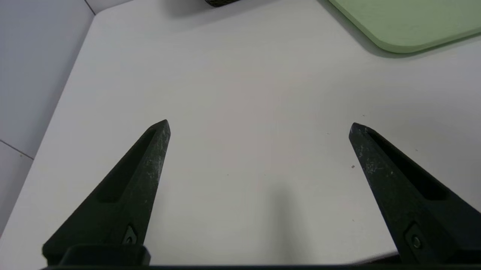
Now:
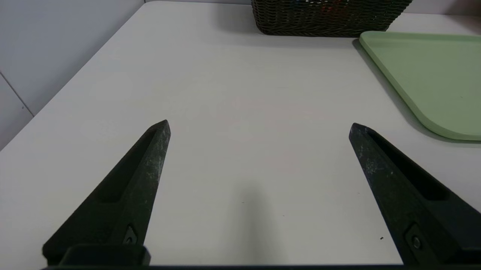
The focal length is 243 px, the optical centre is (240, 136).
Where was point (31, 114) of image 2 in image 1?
[31, 158]
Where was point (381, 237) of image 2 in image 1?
[352, 167]
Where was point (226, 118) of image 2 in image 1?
[198, 104]
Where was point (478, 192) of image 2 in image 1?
[436, 97]
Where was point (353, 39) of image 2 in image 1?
out of view
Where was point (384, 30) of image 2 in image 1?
out of view
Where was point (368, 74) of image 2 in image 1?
[322, 13]
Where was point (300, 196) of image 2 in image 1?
[276, 153]
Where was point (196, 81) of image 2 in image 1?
[163, 79]
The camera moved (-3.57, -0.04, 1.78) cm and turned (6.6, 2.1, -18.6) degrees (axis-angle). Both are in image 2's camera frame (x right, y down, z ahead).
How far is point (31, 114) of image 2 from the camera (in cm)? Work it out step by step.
Match in image 1: (31, 158)
Lens distortion: small
Corrected for the turn = (31, 158) rotated by (-6.6, -2.1, 18.6) degrees = (14, 115)
Shift in x = 14 - 31 = -17 px
Pixels from centre = 14 - 240 = -226 px
Depth = (focal length × move right - pixels from centre × move ahead) / shift = (243 × (-3.57) - (-226) × 1.78) / (-17) = (-867.51 - (-402.28)) / (-17) = -465.23 / (-17) = 27.4 cm
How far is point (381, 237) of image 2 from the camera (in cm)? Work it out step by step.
Match in image 1: (352, 167)
Lens distortion: small
Corrected for the turn = (352, 167) rotated by (-6.6, -2.1, 18.6) degrees = (324, 228)
Shift in x = 324 - 381 = -57 px
Pixels from centre = 324 - 240 = 84 px
Depth = (focal length × move right - pixels from centre × move ahead) / shift = (243 × (-3.57) - 84 × 1.78) / (-57) = (-867.51 - 149.52) / (-57) = -1017.03 / (-57) = 17.8 cm
